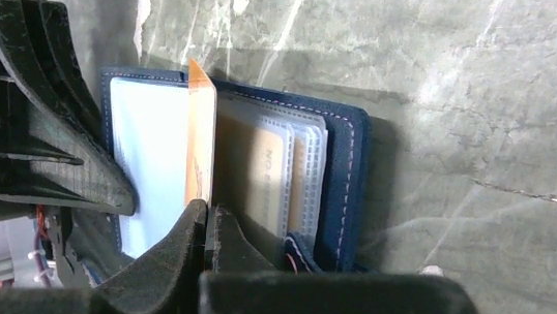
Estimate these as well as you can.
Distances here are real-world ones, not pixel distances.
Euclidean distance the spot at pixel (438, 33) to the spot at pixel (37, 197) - 199 millimetres
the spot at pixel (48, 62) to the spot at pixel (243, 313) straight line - 229 millimetres
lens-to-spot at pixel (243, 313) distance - 33 millimetres
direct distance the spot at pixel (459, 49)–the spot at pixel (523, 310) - 56 millimetres
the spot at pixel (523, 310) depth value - 98 millimetres
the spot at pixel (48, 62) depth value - 220 millimetres
